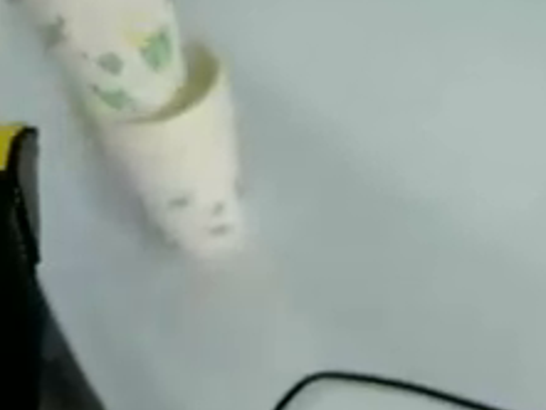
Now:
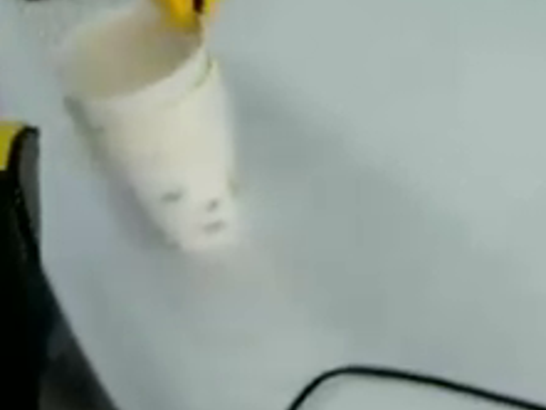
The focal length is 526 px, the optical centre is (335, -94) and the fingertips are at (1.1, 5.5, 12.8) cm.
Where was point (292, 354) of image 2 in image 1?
[289, 358]
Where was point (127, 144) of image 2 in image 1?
[130, 142]
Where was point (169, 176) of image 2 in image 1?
[176, 180]
